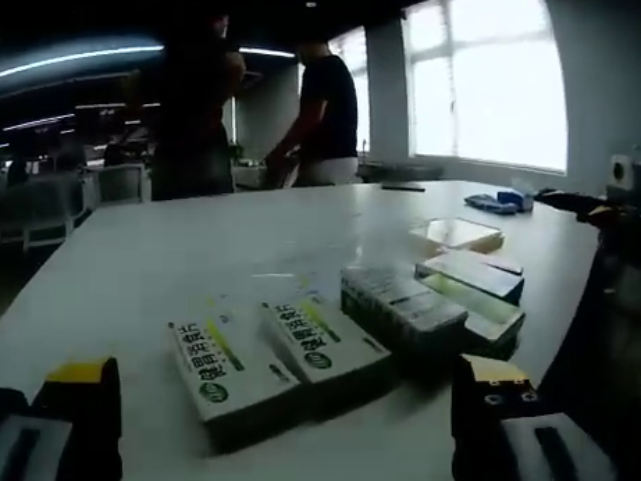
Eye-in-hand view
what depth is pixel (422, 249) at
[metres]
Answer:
0.481
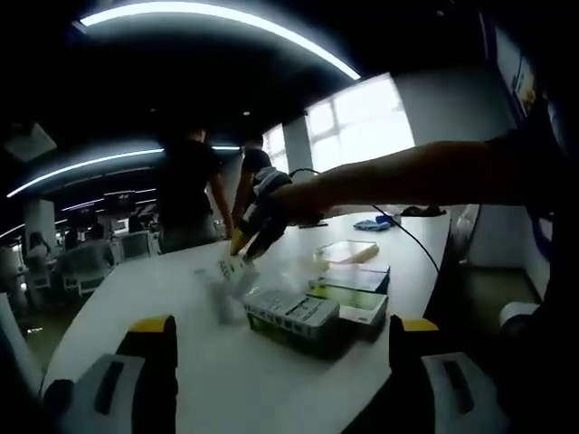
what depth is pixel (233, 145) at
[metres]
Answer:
4.438
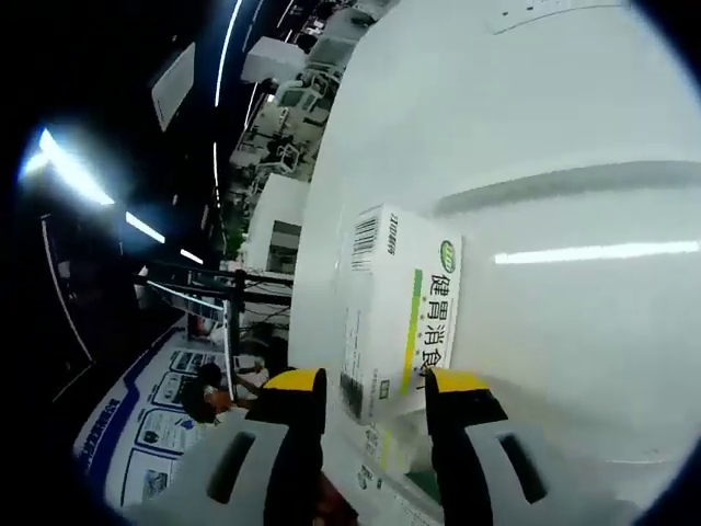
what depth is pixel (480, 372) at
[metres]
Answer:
0.128
